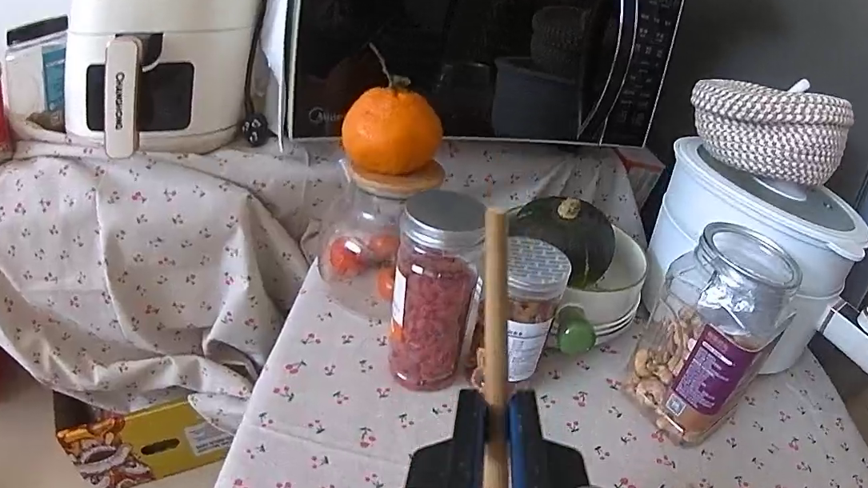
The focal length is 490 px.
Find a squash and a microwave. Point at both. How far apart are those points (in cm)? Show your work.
Squash: pixel (572, 225), depth: about 43.3 cm
Microwave: pixel (527, 26), depth: about 47.0 cm
Offset in the image plane: about 22.1 cm
Depth offset = 47.0 - 43.3 = 3.7 cm
Straight-line distance = sqrt(offset in the image plane^2 + depth offset^2) = sqrt(22.1^2 + 3.7^2) = 22.4 cm
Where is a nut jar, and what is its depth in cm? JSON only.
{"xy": [723, 308], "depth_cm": 32.4}
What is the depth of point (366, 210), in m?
0.40
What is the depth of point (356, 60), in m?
0.42
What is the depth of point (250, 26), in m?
0.44
